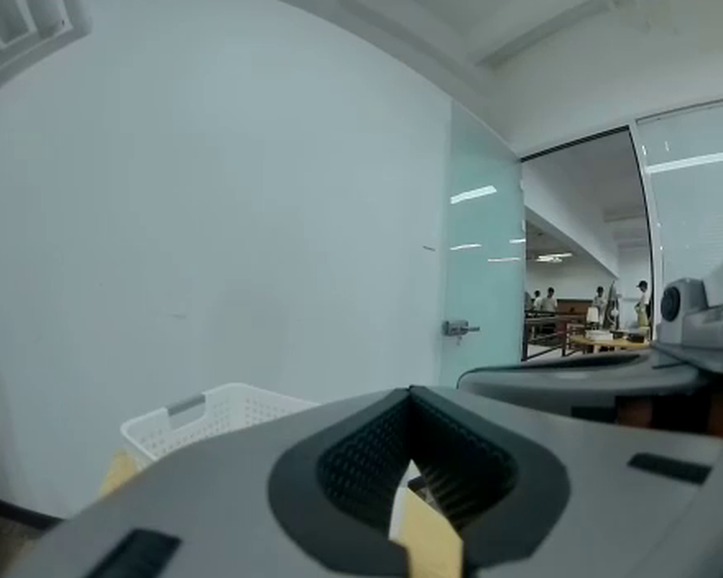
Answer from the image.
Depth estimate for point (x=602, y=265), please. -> around 302 cm
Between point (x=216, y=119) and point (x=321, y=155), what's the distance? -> around 43 cm
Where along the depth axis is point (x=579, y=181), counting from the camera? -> around 239 cm
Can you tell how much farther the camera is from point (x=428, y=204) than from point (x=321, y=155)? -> around 27 cm
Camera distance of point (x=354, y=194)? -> around 104 cm
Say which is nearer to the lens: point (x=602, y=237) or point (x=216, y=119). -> point (x=216, y=119)
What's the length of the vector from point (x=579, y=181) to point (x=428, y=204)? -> around 301 cm
